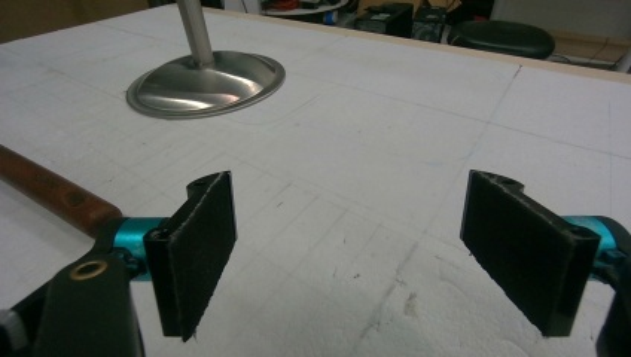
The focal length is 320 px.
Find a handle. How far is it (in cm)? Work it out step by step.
Location: (79, 207)
Edge pixels: (46, 207), (62, 178)
Size in the image = √((62 - 46)² + (207 - 178)²) = 33 px
Real size ≈ 1.7 cm
Depth = focal length × real size / size in the image = 320 × 1.7 / 33 = 16.5 cm
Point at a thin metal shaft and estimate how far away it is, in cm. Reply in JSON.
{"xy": [200, 43], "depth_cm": 28.6}
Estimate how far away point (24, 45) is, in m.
0.430
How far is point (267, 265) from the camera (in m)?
0.149
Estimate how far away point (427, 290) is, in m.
0.136
